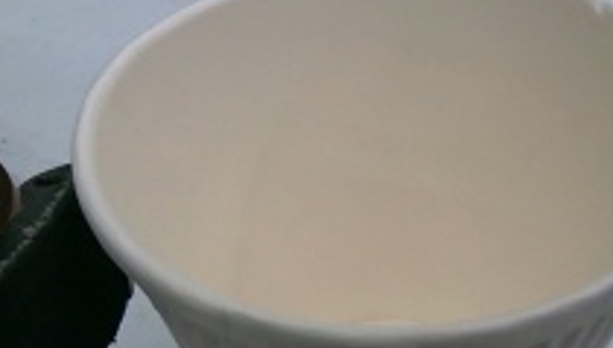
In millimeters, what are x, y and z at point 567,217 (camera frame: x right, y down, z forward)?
(38, 6, 92)

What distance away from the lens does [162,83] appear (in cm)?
9.0

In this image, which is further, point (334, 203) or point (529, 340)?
point (334, 203)

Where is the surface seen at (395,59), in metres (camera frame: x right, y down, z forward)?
(0.015, -0.018, 0.105)

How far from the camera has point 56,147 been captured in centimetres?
23.5

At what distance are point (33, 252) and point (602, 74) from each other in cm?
7.7

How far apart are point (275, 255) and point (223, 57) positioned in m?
0.033

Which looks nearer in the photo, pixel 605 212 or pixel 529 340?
pixel 529 340

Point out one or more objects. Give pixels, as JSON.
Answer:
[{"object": "single paper cup", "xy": [395, 314]}]

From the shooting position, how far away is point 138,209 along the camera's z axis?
0.078m

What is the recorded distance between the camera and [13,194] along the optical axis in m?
0.197

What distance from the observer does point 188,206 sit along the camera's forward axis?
90 millimetres

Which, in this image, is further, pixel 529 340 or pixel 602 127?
pixel 602 127

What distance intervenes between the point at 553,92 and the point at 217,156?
0.168 ft

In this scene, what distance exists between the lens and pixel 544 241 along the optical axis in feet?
0.312

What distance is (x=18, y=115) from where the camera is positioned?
25.5cm

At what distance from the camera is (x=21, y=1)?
0.340m
